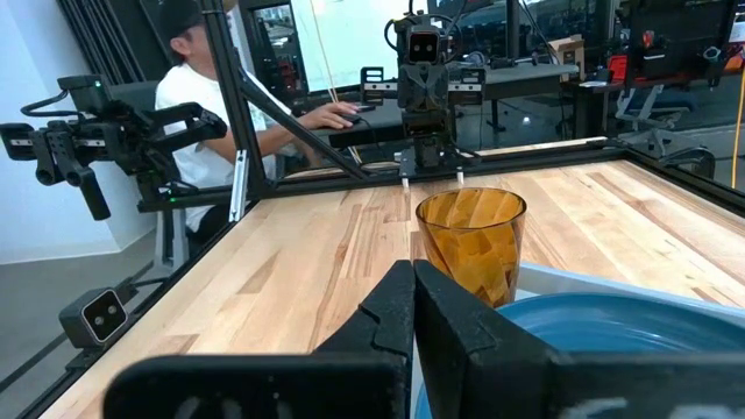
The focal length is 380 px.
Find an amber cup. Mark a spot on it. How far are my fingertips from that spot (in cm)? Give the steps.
Where the fingertips would meet: at (416, 275), depth ≈ 10.9 cm
Amber cup: at (461, 242), depth ≈ 28.1 cm
Ahead = object depth - fingertip depth = 28.1 - 10.9 = 17.2 cm
Right of the fingertips ≈ 5.1 cm
Down from the fingertips ≈ 0.5 cm
Distance = sqrt(ahead^2 + right^2 + down^2) = sqrt(17.2^2 + 5.1^2 + 0.5^2) = 17.9 cm
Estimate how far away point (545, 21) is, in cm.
308.9
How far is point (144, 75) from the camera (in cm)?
247.6
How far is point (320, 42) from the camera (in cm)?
297.8
